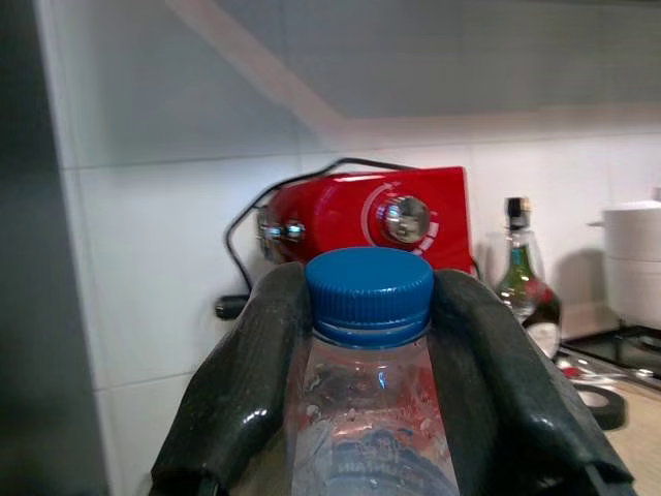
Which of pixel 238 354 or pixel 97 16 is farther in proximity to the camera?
pixel 97 16

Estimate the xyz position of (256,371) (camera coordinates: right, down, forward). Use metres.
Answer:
(-0.011, 0.018, 0.061)

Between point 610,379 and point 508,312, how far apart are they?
22.05 inches

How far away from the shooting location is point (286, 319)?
0.073 metres

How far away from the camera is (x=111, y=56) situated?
0.525 meters

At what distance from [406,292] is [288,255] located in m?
0.345

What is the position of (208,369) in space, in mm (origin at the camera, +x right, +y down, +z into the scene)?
(-19, 18, 64)

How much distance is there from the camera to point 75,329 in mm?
496

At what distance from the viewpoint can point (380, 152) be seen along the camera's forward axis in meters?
0.636

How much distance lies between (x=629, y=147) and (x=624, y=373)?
0.497 m

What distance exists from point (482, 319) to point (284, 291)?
0.123 feet

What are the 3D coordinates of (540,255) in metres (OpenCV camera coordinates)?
(0.355, 0.010, 0.714)

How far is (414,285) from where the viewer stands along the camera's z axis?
86 millimetres

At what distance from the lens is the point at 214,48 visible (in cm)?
56.1

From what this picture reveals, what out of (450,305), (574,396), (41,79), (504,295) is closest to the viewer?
(574,396)

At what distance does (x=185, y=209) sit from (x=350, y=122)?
0.881ft

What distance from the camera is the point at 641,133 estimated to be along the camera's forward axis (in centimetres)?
80.8

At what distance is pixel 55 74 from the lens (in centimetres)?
50.8

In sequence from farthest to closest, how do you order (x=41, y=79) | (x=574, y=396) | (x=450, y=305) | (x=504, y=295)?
(x=504, y=295) → (x=41, y=79) → (x=450, y=305) → (x=574, y=396)

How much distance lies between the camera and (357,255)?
103 mm

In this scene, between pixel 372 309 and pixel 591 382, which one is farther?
pixel 591 382

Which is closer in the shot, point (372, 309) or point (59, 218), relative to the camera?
point (372, 309)

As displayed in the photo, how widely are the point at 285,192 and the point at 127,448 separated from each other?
1.282 ft
